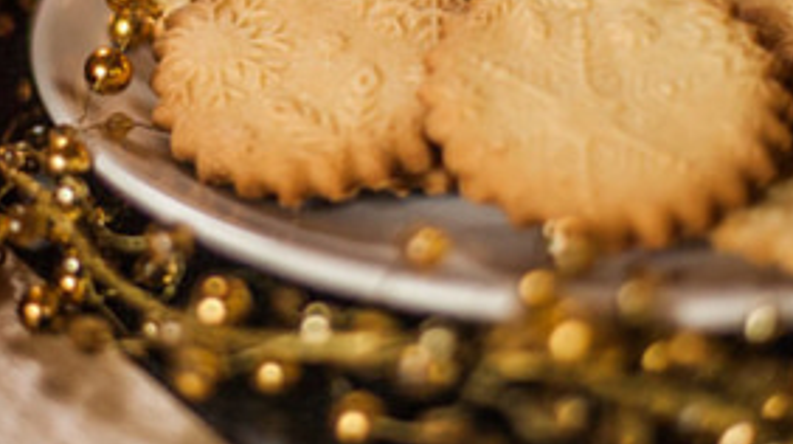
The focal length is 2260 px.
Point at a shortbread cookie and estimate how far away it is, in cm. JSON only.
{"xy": [605, 102], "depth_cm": 52.5}
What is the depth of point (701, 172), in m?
0.509
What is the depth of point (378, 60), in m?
0.554
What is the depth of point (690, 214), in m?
0.506
